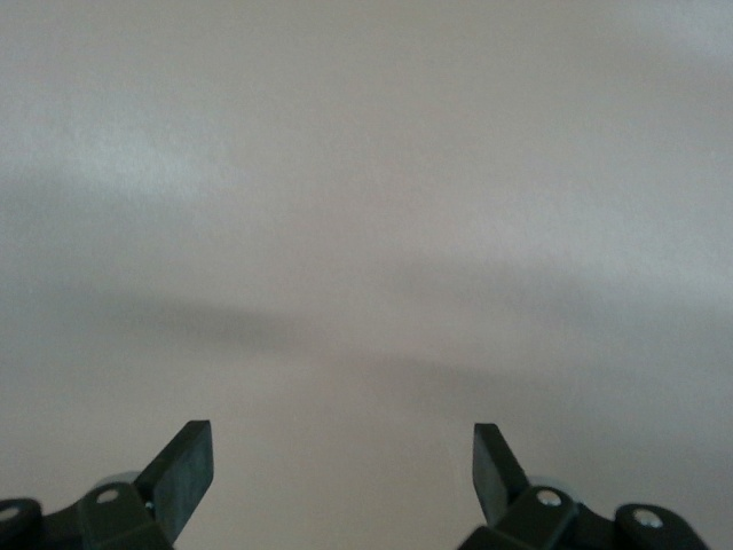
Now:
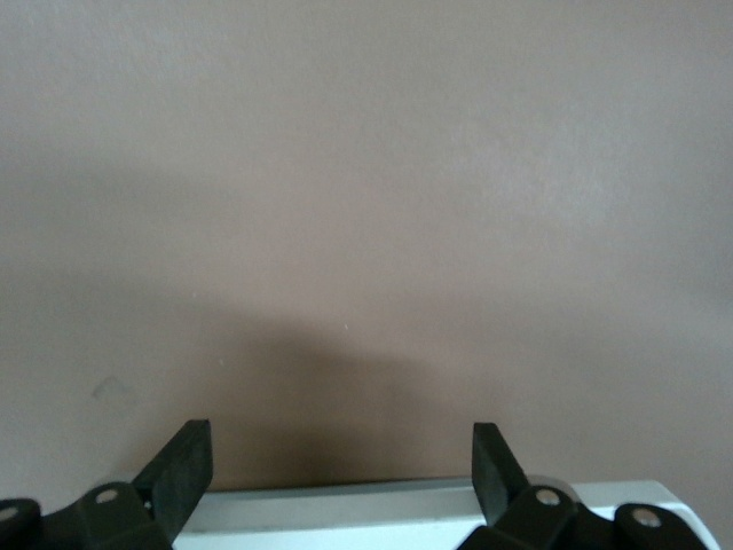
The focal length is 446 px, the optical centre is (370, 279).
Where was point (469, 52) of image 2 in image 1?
[595, 470]
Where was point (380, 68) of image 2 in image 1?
hidden
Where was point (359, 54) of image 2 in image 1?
hidden
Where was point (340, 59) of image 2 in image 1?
hidden
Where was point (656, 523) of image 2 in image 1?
on the gripper
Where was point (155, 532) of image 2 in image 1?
on the gripper
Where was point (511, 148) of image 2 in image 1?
hidden
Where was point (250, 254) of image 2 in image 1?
out of view
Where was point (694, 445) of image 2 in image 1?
out of view
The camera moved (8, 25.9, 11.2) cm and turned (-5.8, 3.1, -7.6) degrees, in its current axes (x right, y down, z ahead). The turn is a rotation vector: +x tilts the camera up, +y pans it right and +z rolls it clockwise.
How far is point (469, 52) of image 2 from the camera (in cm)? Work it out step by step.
Match in image 1: (595, 470)
Lens distortion: small
With the camera's turn undone = (595, 470) rotated by (5.8, -3.1, 7.6) degrees = (535, 439)
Shift in y = 439 - 52 = 387 px
Pixels from centre = 439 - 279 = 160 px
Depth = (focal length * move down - pixels from centre * move ahead) / shift = (446 * 25.9 - 160 * 11.2) / 387 = (11551.4 - 1792) / 387 = 9759.4 / 387 = 25.2 cm
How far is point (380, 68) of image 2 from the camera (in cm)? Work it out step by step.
Match in image 1: hidden, so can't triangulate
Depth ≈ 24.7 cm
